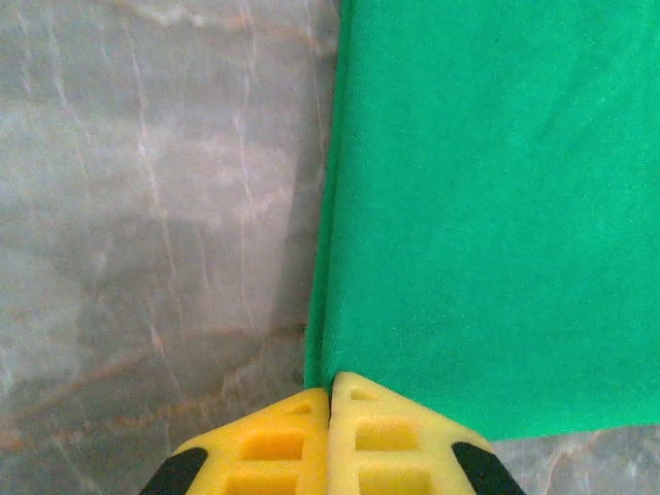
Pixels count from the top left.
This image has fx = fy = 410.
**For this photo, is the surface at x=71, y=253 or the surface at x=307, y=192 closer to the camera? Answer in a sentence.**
Of the surface at x=71, y=253 and the surface at x=307, y=192, the one in front from the camera's view is the surface at x=71, y=253.

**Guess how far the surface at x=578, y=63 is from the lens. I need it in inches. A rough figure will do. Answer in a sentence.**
The z-distance from the camera to the surface at x=578, y=63 is 5 inches.

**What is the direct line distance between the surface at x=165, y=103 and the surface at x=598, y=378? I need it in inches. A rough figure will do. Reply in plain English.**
Straight-line distance, the surface at x=165, y=103 to the surface at x=598, y=378: 6 inches.

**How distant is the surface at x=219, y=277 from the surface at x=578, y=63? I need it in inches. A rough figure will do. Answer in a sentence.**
The Euclidean distance from the surface at x=578, y=63 to the surface at x=219, y=277 measures 5 inches.

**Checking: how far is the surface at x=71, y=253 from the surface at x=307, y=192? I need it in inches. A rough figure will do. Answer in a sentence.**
In the real scene, the surface at x=71, y=253 and the surface at x=307, y=192 are separated by 2 inches, point to point.

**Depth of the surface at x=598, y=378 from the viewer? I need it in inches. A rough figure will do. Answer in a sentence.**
The estimated depth of the surface at x=598, y=378 from the camera is 5 inches.

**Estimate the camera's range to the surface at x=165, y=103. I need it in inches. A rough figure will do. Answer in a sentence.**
The camera depth at the surface at x=165, y=103 is 4 inches.

